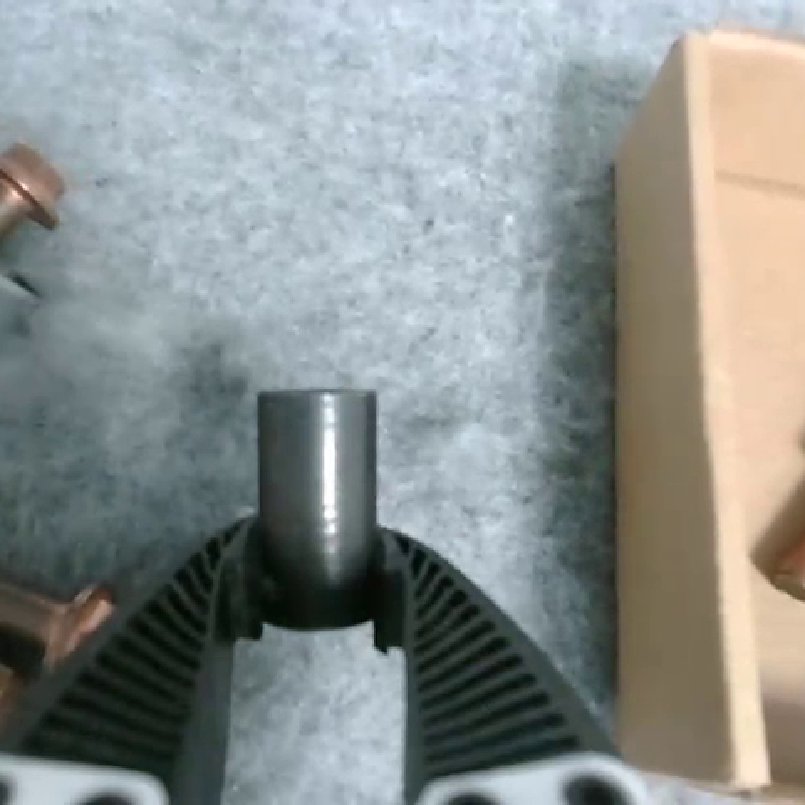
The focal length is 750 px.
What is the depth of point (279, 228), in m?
0.179
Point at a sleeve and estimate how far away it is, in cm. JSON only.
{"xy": [316, 493], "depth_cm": 11.6}
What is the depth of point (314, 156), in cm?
18.9
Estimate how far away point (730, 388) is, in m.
0.135
